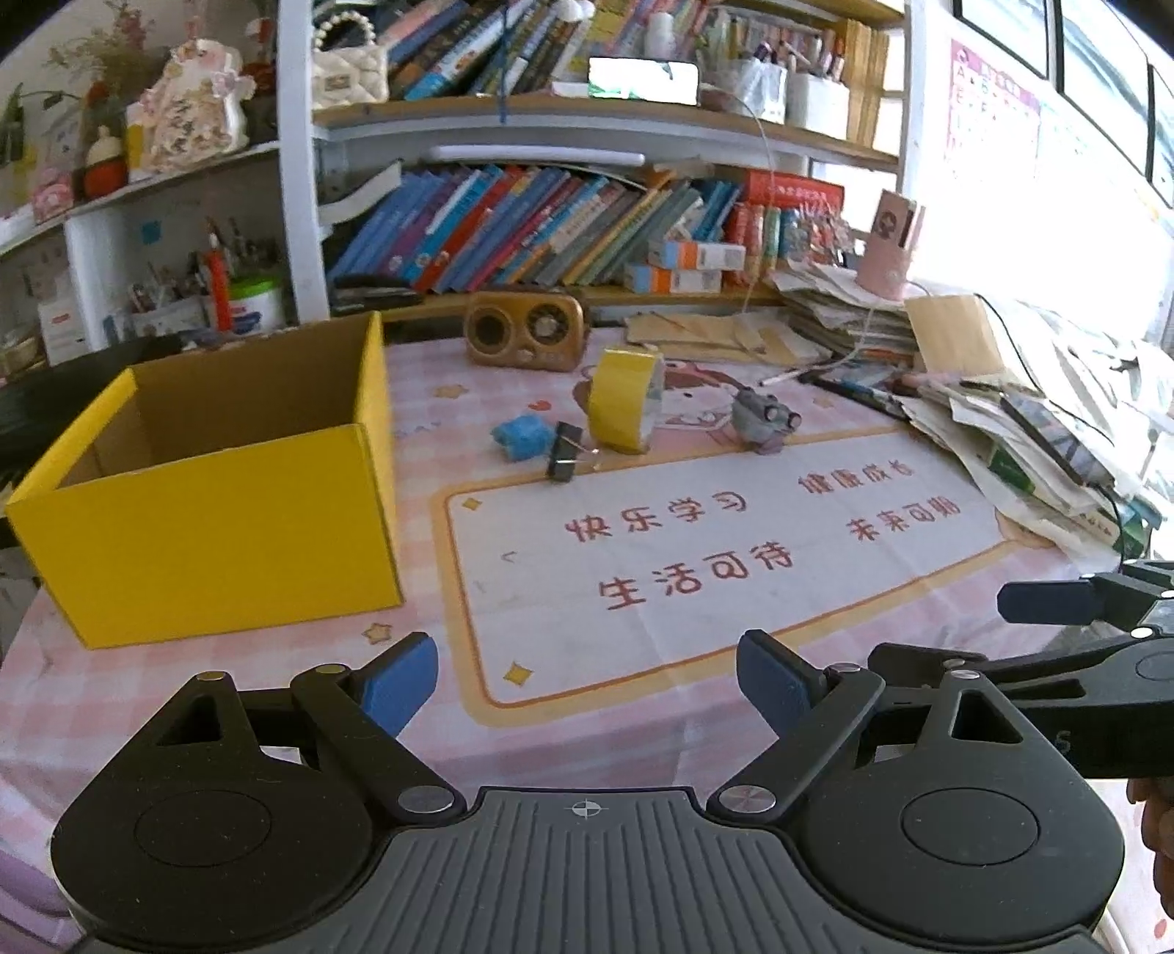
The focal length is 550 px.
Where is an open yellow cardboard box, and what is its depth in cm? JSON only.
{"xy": [213, 507], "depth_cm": 22.4}
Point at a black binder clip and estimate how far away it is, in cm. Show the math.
Position in the image: (566, 456)
Edge pixels: (567, 483), (582, 429)
Size in pixels = sqrt((582 - 567)^2 + (483 - 429)^2) = 56 px
True size ≈ 4.2 cm
Distance from the camera = focal length * true size / size in pixels = 550 * 4.2 / 56 = 41.2 cm
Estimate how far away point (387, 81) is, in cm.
52.5
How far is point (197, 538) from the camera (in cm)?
22.9
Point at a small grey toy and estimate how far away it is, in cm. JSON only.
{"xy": [764, 423], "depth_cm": 43.3}
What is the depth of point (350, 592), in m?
0.283
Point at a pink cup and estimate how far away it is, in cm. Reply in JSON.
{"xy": [892, 257], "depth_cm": 64.2}
